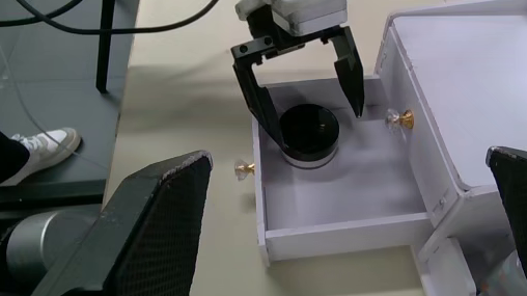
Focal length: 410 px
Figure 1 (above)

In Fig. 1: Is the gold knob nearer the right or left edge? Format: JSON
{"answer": "right"}

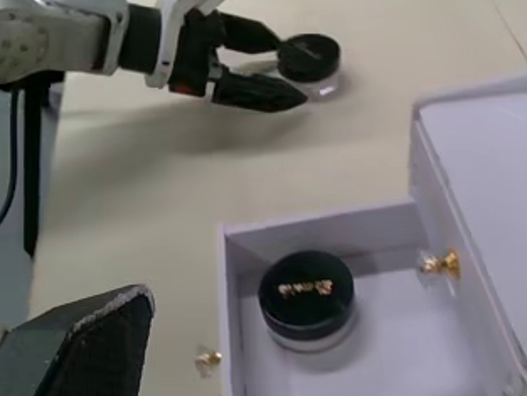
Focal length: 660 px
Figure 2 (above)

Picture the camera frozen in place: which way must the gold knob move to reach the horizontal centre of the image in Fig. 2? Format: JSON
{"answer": "left"}

